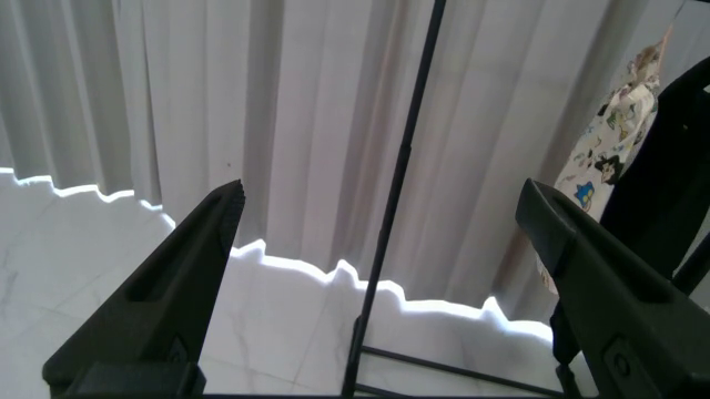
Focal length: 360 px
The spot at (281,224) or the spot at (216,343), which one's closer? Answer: The spot at (216,343).
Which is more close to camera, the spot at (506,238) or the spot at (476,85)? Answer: The spot at (476,85).
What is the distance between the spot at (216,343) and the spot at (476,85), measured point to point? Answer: 114 cm.
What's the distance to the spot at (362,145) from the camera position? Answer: 132 cm.
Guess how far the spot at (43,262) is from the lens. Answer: 126 cm.
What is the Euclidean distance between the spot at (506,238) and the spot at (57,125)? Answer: 196 cm.
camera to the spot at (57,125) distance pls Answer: 157 cm.
